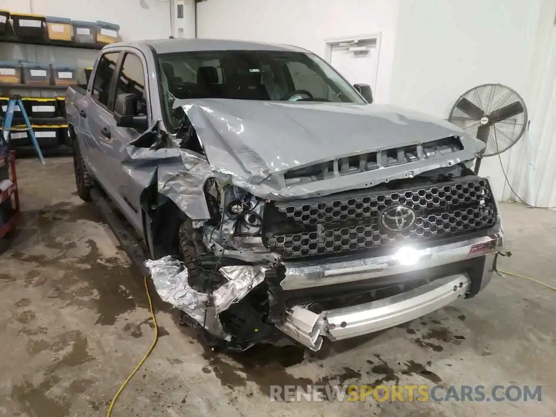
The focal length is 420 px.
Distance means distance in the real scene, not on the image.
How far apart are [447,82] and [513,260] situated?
221 centimetres

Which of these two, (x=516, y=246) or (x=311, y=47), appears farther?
(x=311, y=47)

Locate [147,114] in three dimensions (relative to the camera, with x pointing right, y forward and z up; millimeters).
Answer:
(-817, 2619, 588)

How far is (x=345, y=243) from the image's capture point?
75.7 inches

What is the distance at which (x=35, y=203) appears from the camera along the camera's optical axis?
16.1 feet

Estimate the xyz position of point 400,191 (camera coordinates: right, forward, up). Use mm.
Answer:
(589, 2010, 84)

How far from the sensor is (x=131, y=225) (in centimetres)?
368

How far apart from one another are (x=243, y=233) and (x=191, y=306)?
1.42 ft

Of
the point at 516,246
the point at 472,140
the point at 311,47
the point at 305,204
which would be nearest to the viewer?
the point at 305,204

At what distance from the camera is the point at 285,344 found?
8.12ft

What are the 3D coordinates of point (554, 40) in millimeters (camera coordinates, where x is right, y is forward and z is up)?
(3403, 5144, 2062)

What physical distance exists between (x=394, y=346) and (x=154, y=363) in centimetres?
139

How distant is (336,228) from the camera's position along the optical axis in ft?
6.33

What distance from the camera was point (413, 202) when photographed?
2028 mm

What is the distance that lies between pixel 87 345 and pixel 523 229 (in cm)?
451

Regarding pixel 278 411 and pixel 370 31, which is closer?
pixel 278 411

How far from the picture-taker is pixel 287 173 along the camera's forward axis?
1926mm

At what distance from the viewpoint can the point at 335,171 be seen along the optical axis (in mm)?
1962

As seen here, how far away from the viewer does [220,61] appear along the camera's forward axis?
9.87ft

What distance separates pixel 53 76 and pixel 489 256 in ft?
24.9

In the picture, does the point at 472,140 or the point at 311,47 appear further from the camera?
the point at 311,47

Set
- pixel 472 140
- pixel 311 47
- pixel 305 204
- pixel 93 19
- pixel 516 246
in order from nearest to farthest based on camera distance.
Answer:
pixel 305 204
pixel 472 140
pixel 516 246
pixel 311 47
pixel 93 19

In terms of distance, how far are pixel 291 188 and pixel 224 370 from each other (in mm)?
1074
